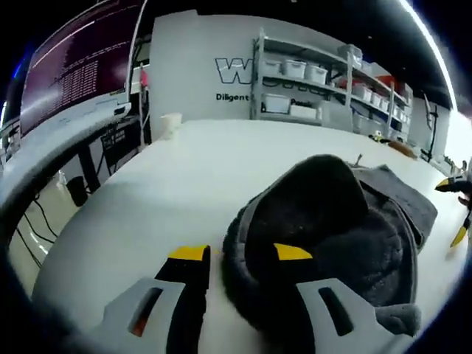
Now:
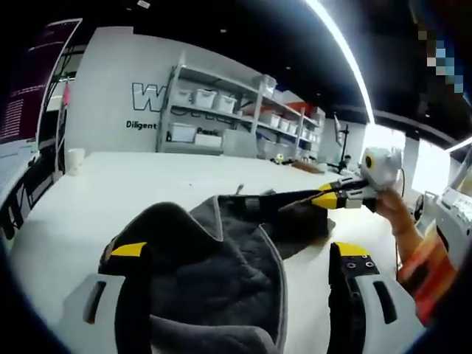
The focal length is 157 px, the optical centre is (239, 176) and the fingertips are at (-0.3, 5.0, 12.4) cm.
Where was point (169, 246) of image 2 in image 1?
[320, 211]
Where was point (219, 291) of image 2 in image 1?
[370, 267]
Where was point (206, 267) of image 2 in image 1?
[358, 238]
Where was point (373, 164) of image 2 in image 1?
out of view
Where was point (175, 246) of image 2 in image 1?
[328, 211]
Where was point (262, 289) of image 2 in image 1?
[395, 268]
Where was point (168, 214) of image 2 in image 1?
[331, 168]
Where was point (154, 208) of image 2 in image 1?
[315, 160]
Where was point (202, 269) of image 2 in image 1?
[353, 240]
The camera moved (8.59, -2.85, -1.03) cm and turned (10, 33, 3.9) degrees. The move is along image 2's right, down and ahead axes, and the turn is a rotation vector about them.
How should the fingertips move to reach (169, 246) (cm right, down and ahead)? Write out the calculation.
In image 1: (320, 211)
Lens distortion: too large to triangulate
Depth by eye ~ 16.7 cm
Right of the camera ~ -8.7 cm
Down from the camera ~ 8.7 cm
Offset = (right, down, depth) - fingertips = (-8.7, 8.7, 16.7) - (-0.3, 5.0, 12.4) = (-8.4, 3.7, 4.3) cm
Between the fingers? no
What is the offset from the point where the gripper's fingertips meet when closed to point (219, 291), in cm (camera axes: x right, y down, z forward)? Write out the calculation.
In image 1: (370, 267)
Lens distortion: too large to triangulate
Depth by eye ~ 13.3 cm
Right of the camera ~ -2.1 cm
Down from the camera ~ 12.3 cm
Offset = (right, down, depth) - fingertips = (-2.1, 12.3, 13.3) - (-0.3, 5.0, 12.4) = (-1.8, 7.3, 0.9) cm
Between the fingers? no
